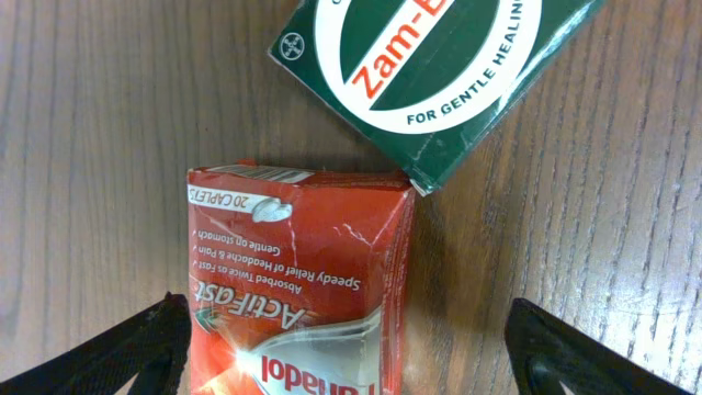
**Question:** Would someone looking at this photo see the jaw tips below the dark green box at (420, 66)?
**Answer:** yes

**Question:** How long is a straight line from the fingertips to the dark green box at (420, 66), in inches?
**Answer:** 2.8

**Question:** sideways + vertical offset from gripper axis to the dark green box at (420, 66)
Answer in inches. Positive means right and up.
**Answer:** [0.7, 2.5]

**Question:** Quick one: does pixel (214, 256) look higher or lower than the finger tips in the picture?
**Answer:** higher

